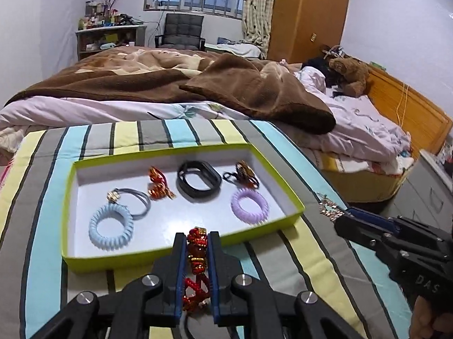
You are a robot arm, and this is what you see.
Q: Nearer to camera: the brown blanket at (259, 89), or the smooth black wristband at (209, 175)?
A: smooth black wristband
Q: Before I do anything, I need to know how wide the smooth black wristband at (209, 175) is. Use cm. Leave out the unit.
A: 5.9
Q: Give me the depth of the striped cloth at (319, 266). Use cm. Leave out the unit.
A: 21.8
